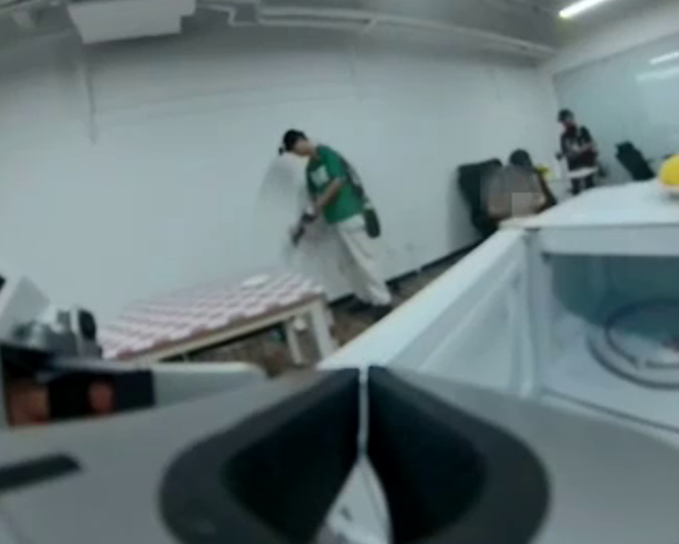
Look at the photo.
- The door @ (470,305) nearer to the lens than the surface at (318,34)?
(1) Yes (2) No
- 1
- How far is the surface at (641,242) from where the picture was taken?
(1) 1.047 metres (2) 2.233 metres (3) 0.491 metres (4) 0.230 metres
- 4
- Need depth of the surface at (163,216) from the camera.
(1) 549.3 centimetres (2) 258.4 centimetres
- 2
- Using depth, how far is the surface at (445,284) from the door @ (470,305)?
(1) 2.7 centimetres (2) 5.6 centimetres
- 1
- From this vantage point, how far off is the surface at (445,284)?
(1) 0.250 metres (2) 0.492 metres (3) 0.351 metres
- 1
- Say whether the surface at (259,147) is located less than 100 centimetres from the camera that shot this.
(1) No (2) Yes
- 1
